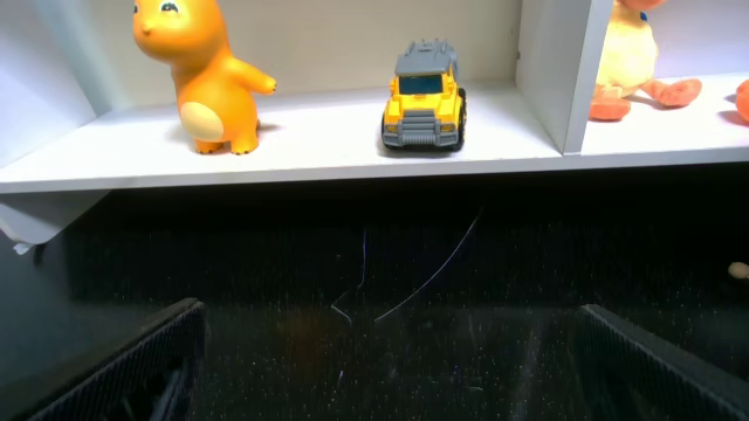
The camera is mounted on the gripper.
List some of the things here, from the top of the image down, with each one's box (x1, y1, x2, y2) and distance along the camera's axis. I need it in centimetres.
1. orange dinosaur toy: [133, 0, 276, 154]; 31.9 cm
2. yellow plush duck: [590, 0, 702, 120]; 30.2 cm
3. yellow toy truck: [382, 41, 466, 151]; 29.0 cm
4. beige round object: [179, 102, 224, 142]; 32.1 cm
5. beige round object: [728, 262, 749, 279]; 29.5 cm

